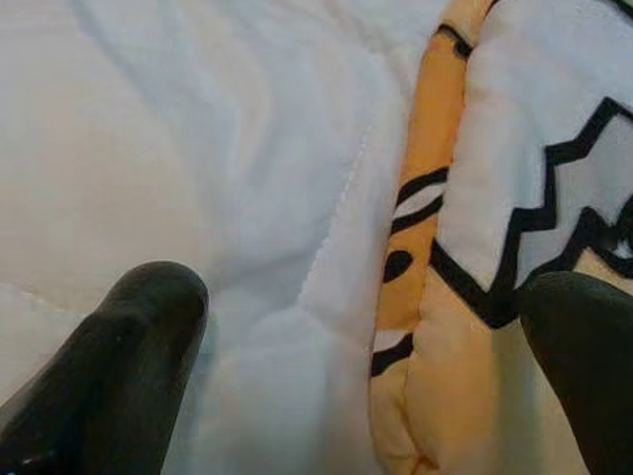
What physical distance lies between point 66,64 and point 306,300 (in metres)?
0.079

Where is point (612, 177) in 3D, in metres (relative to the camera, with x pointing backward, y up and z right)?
(-0.145, 0.016, 0.082)

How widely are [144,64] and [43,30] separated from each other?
2.4 cm

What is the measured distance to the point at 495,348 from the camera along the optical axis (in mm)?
124

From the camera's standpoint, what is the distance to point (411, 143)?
14.8 cm

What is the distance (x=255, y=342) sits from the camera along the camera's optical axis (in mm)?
117

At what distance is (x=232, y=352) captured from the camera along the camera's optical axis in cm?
11.4

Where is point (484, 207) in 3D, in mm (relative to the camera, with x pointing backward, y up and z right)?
(-132, 7, 42)

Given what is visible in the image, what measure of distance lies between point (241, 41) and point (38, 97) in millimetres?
54

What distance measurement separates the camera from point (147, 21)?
0.462ft

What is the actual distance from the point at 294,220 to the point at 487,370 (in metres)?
0.058

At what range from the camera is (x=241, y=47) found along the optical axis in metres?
0.145

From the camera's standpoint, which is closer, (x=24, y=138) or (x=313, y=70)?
(x=24, y=138)

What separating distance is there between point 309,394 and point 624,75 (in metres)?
0.132

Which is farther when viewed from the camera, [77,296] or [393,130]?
[393,130]

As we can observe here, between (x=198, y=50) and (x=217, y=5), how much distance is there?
0.020 metres

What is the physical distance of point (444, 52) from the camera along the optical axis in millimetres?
163

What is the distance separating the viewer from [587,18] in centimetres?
16.2

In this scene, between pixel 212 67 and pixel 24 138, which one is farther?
pixel 212 67

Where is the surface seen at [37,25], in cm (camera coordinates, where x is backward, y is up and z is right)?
(-13.0, 5.1, -6.7)

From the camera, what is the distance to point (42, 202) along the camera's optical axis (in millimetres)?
109
